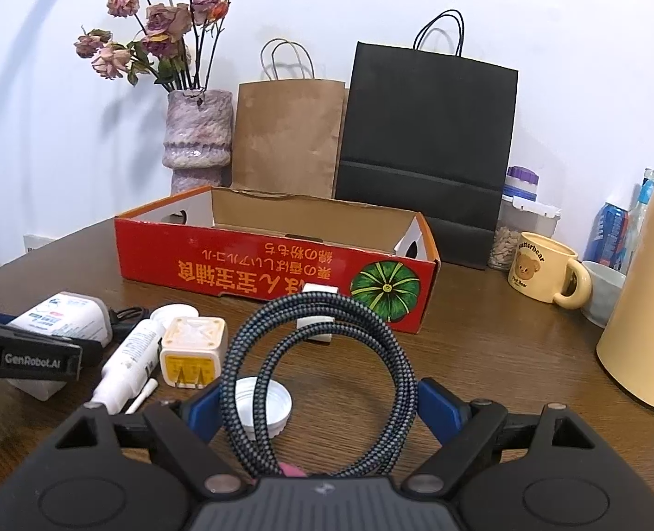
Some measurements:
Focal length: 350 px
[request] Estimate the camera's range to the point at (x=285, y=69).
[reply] about 59.3 cm
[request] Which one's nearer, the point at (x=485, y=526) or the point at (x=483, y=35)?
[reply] the point at (x=485, y=526)
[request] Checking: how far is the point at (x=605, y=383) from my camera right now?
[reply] about 24.6 cm
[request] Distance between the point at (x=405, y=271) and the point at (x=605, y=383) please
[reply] about 24.1 cm
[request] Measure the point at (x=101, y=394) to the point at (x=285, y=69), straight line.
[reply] about 63.3 cm
